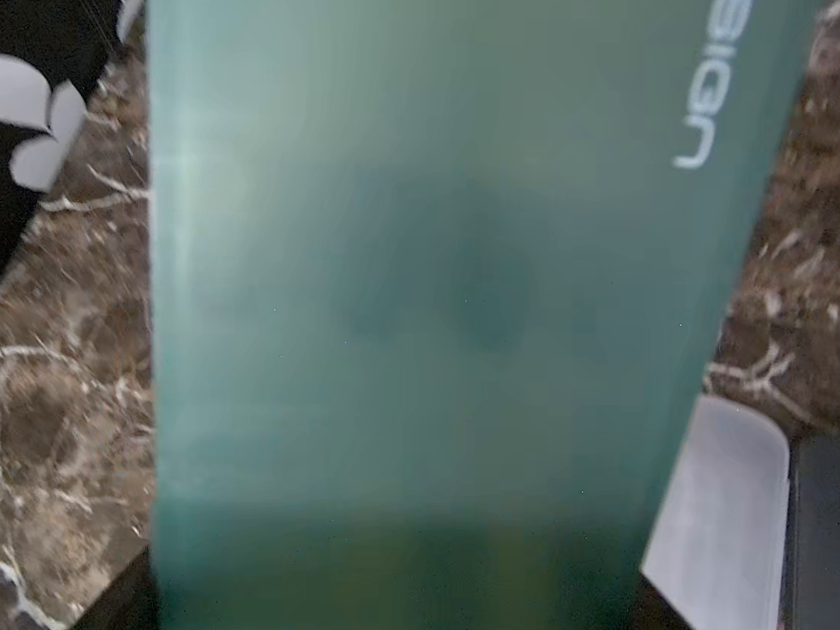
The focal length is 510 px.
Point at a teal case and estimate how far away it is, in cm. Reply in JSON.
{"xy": [481, 10], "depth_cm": 4.9}
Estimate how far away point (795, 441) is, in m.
0.295
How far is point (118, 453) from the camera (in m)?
0.443
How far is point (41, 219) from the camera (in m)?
0.589
